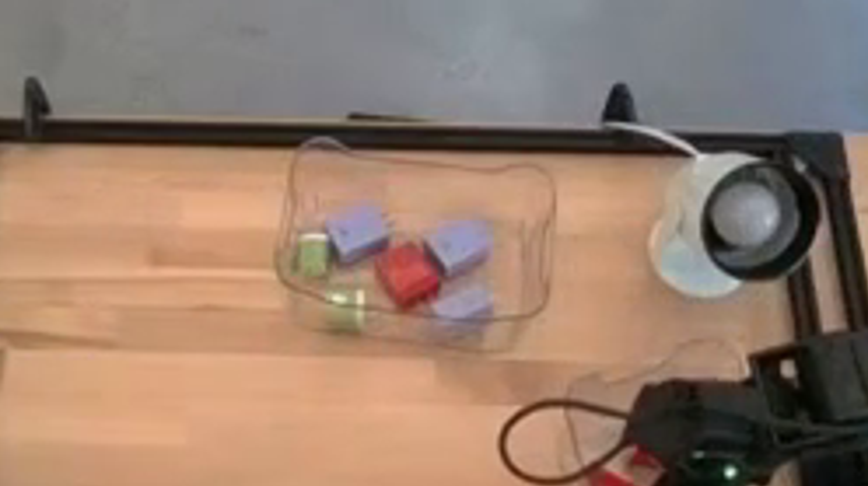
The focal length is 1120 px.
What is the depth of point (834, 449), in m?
0.770
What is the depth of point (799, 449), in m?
0.779
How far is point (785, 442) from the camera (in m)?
0.788
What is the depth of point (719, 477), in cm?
87.5
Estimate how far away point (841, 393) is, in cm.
76.1
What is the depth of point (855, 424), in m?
0.760
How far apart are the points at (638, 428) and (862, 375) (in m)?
0.182
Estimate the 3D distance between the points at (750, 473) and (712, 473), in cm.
3.1
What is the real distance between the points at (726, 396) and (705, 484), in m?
0.128
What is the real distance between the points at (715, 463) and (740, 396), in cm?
9.8
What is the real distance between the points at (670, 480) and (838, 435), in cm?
23.8
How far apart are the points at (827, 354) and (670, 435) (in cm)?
12.1
